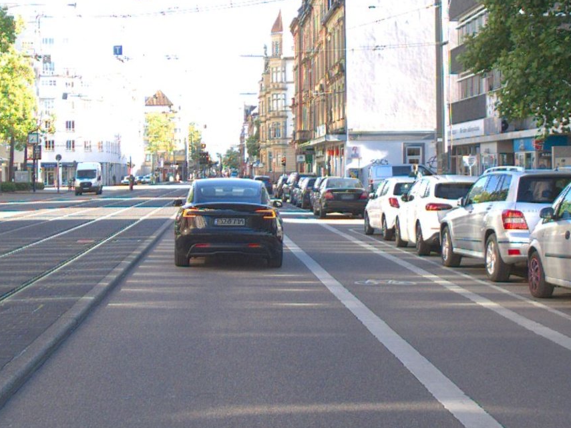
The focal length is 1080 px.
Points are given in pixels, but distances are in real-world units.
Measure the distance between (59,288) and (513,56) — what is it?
16.0m

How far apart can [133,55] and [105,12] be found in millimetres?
1844

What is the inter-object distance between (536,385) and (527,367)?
67 cm

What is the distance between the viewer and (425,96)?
71501mm

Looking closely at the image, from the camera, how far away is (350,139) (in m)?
71.1

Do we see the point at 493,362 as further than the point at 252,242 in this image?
No

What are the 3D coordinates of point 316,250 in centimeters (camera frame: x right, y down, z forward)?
(63, 69, 2163)

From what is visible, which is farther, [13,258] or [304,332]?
[13,258]

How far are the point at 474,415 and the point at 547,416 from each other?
0.48 m

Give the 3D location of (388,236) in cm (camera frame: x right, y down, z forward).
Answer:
(248, 52, 2619)

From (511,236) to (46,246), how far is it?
410 inches

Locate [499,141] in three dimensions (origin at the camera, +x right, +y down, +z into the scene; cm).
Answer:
(1016, -330, 5140)

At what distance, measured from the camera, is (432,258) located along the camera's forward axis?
64.5ft

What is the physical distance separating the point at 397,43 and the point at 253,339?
62.3 meters

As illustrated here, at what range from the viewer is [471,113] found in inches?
2335

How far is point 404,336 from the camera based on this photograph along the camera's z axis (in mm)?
10612

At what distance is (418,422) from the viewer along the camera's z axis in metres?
7.06

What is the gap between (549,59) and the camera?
2649 centimetres

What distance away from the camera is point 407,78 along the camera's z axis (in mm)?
71343

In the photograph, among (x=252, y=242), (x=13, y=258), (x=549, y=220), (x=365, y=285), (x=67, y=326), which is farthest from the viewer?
(x=13, y=258)

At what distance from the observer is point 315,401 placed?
7.67 metres

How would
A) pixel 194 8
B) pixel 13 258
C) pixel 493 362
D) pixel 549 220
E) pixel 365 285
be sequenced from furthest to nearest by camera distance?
pixel 194 8 → pixel 13 258 → pixel 365 285 → pixel 549 220 → pixel 493 362

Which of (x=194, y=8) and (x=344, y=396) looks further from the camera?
(x=194, y=8)
